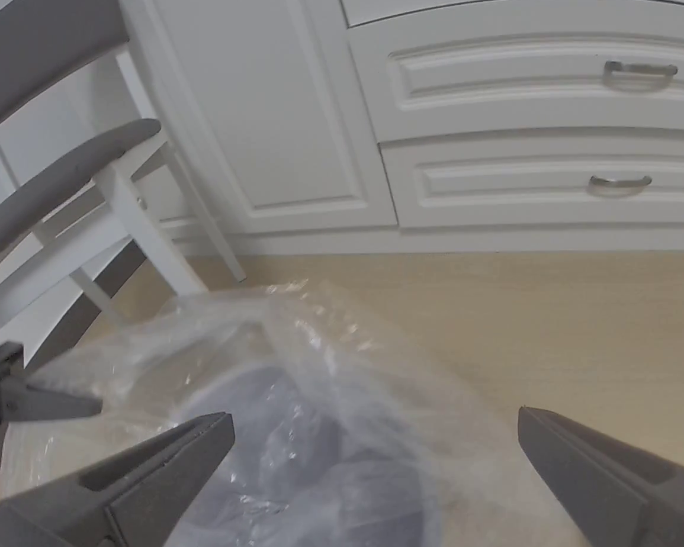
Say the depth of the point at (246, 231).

Roughly 759 millimeters from the viewpoint.

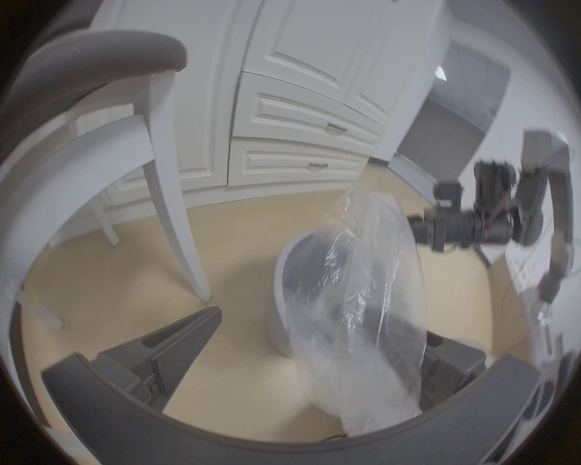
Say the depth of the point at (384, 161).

Roughly 2001 millimeters from the viewpoint.

